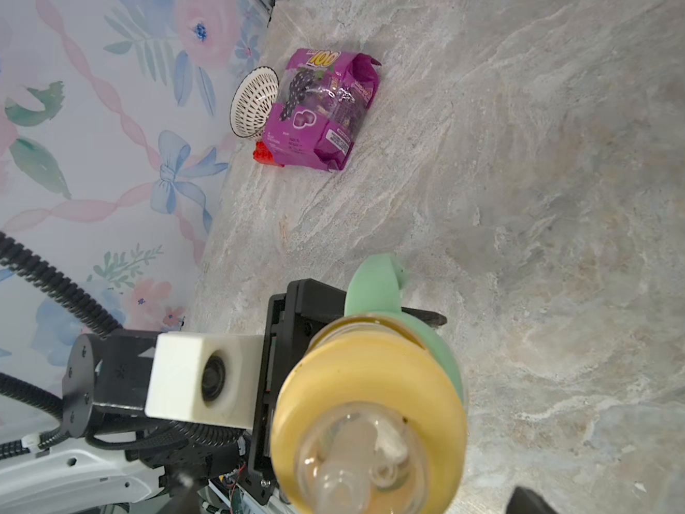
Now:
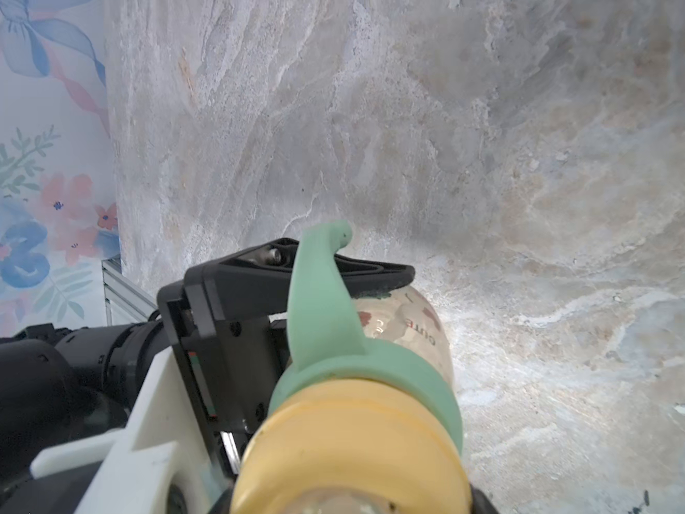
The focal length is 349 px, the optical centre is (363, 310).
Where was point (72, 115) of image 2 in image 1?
[176, 240]
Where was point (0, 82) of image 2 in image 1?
[140, 214]
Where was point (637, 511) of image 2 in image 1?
out of view
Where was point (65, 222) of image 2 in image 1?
[140, 315]
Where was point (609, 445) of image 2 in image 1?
out of view
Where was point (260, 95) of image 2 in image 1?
[340, 250]
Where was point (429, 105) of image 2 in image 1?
[460, 272]
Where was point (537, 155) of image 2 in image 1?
[528, 308]
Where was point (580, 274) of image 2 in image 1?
[561, 384]
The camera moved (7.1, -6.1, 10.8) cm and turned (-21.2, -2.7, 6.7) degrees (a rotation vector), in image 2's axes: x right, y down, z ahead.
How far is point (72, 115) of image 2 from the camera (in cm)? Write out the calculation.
Match in image 1: (176, 240)
Lens distortion: small, but non-square pixels can throw off triangulation
Depth by eye ≈ 53.9 cm
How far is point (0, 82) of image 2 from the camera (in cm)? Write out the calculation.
Match in image 1: (140, 214)
Lens distortion: small, but non-square pixels can throw off triangulation
Depth by eye ≈ 46.7 cm
